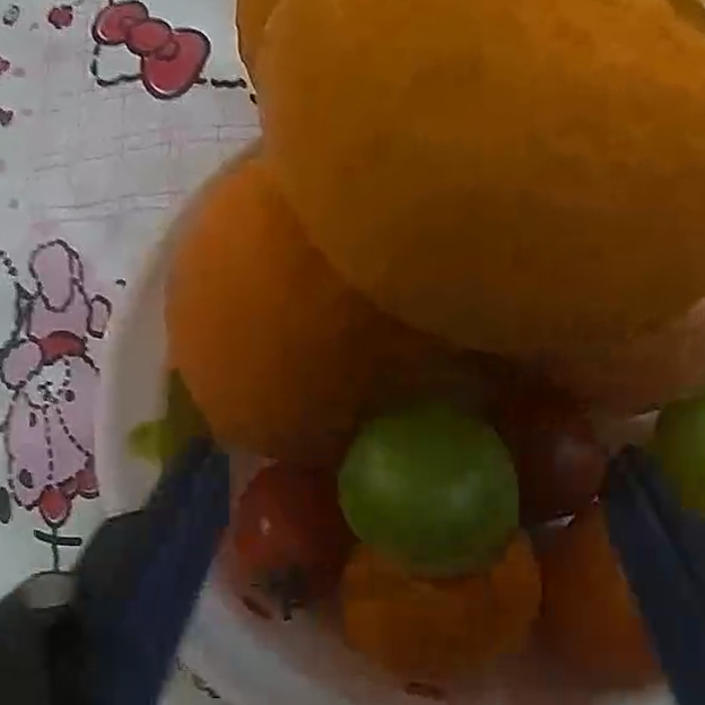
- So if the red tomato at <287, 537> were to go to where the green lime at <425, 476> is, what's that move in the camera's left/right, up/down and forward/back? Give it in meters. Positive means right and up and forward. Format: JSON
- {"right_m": 0.030, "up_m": 0.022, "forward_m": -0.023}
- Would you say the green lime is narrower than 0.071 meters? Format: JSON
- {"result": true}
